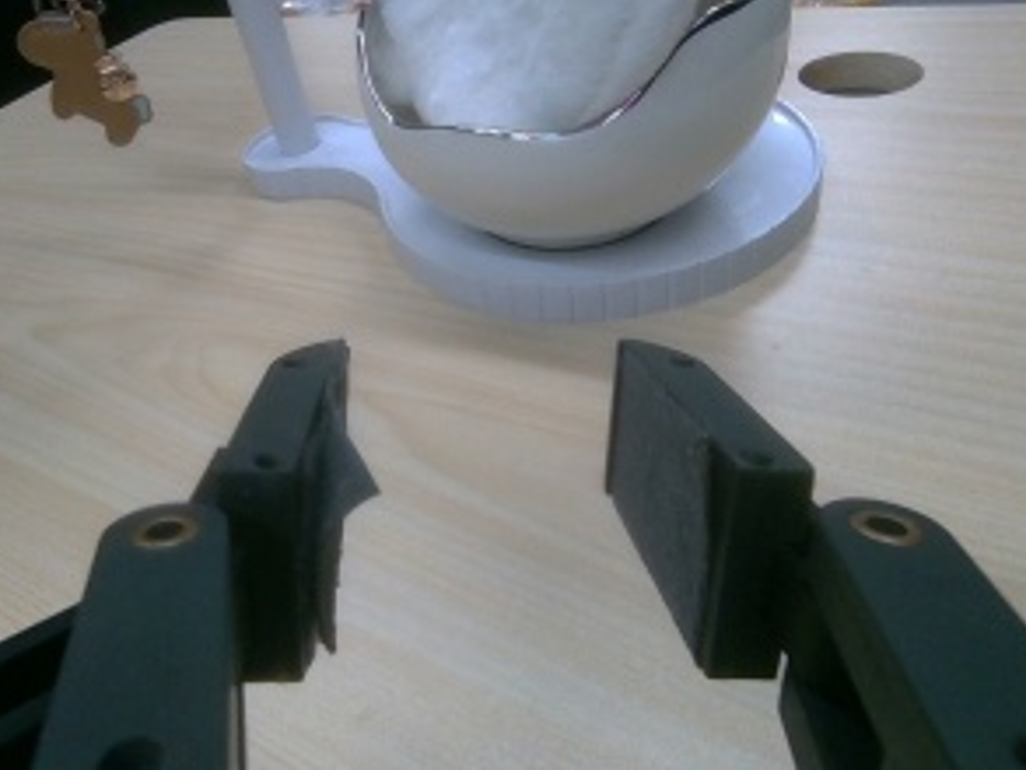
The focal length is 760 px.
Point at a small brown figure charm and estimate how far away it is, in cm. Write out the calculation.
Location: (61, 40)
Opposite edges: (54, 96), (116, 57)
Span in pixels = sqrt((116 - 54)**2 + (96 - 57)**2) = 73 px
Physical span ~ 3.0 cm
Distance from the camera = focal length * physical span / span in pixels = 760 * 3.0 / 73 = 31.2 cm
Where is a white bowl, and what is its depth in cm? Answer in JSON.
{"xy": [565, 187], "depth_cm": 21.6}
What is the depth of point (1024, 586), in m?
0.158
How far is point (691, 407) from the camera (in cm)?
8.2
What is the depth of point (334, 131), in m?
0.376
